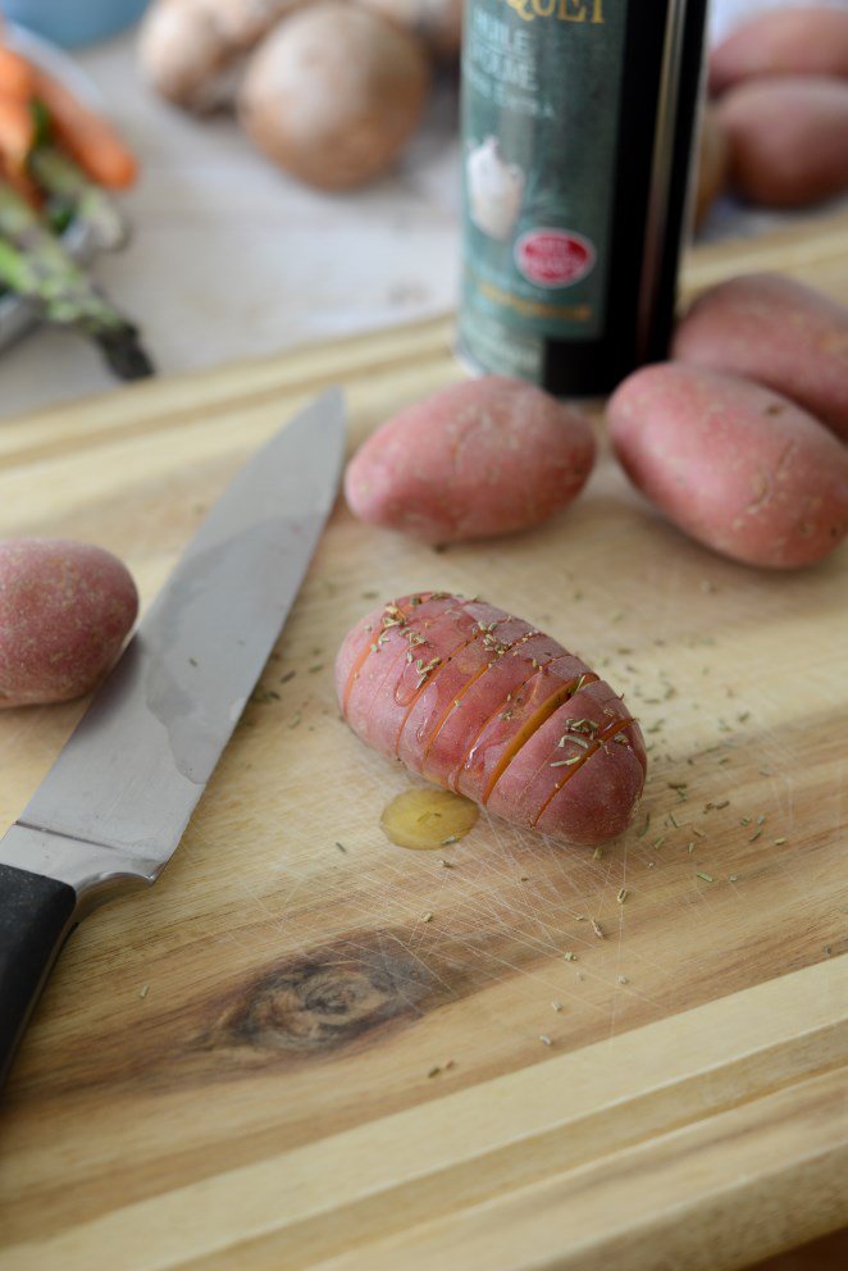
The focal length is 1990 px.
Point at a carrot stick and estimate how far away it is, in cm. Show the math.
Pixel: (85, 135)
Edge pixels: (32, 68), (130, 185)
Span in the image = √((130 − 32)² + (185 − 68)²) = 153 px
Real span ≈ 6.0 cm
Depth = focal length × real span / span in the image = 1990 × 6.0 / 153 = 78.0 cm
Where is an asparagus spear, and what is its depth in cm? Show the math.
Pixel: (78, 195)
Edge pixels: (35, 147), (124, 244)
Span in the image = √((124 − 35)² + (244 − 147)²) = 132 px
Real span ≈ 5.1 cm
Depth = focal length × real span / span in the image = 1990 × 5.1 / 132 = 76.9 cm
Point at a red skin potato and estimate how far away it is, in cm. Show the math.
Pixel: (495, 730)
Edge pixels: (349, 633), (638, 797)
Span in the image = √((638 − 349)² + (797 − 633)²) = 332 px
Real span ≈ 8.4 cm
Depth = focal length × real span / span in the image = 1990 × 8.4 / 332 = 50.3 cm
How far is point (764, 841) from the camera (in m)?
0.517
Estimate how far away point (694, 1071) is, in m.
0.473
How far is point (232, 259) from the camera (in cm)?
78.2
